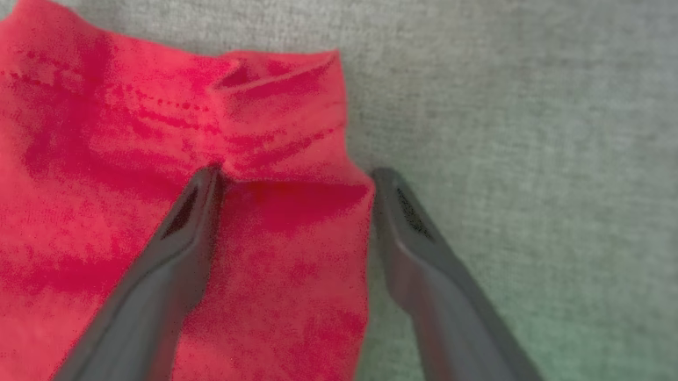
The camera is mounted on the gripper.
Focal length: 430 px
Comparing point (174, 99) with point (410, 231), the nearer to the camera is point (410, 231).
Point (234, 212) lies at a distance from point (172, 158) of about 25 mm.
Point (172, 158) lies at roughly 111 mm from the camera.
